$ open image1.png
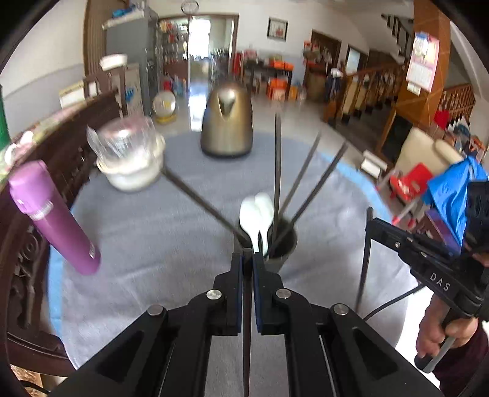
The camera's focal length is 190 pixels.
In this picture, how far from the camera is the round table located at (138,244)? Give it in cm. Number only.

31.0

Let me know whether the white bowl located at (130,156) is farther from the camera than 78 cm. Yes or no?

no

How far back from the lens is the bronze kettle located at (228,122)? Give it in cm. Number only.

43.5

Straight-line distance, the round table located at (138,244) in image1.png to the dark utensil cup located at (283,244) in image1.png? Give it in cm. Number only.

26.2

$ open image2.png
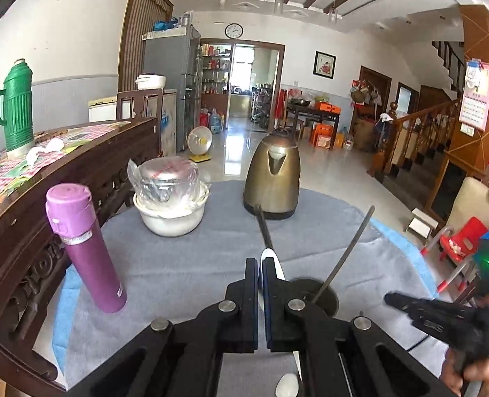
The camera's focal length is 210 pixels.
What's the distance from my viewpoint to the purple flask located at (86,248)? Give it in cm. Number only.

21.5

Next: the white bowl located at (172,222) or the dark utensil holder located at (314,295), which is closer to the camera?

dark utensil holder

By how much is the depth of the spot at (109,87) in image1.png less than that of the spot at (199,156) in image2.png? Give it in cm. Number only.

169.7

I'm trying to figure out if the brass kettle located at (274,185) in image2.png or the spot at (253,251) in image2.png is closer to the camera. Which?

spot at (253,251) in image2.png

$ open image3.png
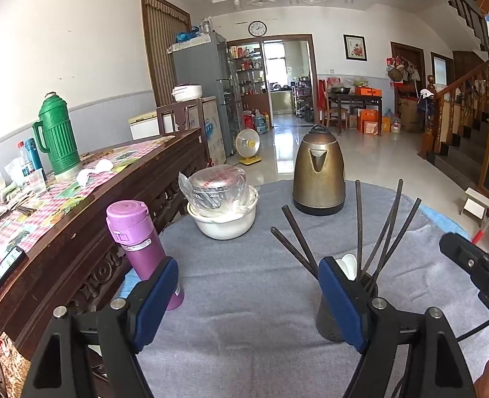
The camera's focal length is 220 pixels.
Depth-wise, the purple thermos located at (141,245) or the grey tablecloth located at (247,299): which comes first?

purple thermos

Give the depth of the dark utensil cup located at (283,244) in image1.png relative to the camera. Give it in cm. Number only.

23.9

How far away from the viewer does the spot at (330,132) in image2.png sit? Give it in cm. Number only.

383.9

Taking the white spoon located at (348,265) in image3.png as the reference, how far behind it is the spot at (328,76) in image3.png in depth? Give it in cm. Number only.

345.3

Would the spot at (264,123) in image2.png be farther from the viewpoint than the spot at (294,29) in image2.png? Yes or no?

yes

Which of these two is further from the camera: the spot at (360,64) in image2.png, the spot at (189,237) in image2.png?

spot at (360,64) in image2.png

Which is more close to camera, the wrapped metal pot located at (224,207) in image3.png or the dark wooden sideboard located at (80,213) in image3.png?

dark wooden sideboard

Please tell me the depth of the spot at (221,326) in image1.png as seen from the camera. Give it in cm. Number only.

6.4

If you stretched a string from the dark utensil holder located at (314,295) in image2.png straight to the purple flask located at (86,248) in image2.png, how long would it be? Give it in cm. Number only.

31.2

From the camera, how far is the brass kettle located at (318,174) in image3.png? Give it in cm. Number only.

52.6

